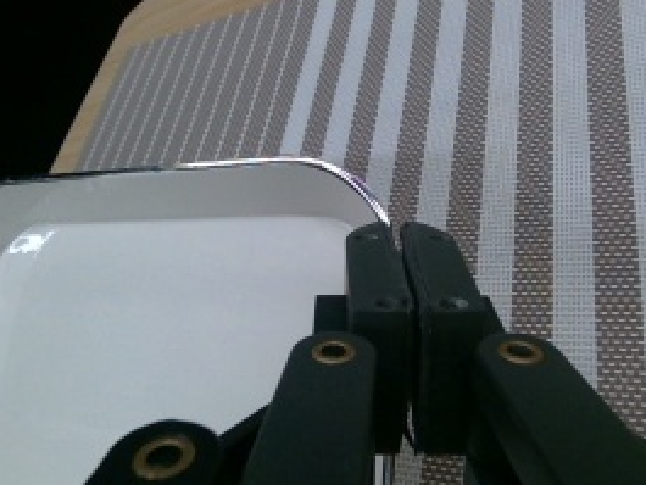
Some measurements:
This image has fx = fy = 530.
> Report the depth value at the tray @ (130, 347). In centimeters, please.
17.4 cm
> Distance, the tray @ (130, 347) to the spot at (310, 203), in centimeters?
7.5 cm
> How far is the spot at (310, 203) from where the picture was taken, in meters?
0.162 m
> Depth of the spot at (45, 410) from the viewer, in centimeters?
17.6 cm
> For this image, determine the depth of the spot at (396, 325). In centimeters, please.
7.9 cm
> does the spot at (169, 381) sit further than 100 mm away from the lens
yes
